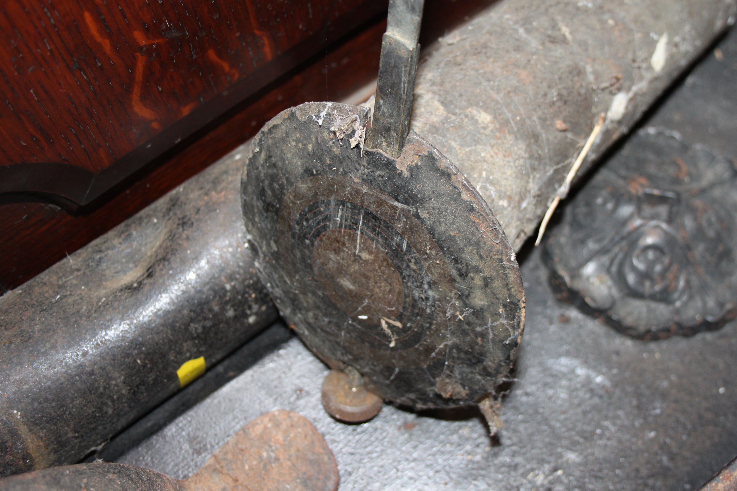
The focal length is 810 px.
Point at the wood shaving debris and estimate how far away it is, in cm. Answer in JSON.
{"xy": [569, 177], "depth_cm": 32.4}
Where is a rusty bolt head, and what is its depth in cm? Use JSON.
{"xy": [348, 398], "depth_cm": 33.8}
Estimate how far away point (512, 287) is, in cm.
25.9
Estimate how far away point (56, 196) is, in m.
0.304
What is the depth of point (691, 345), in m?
0.386
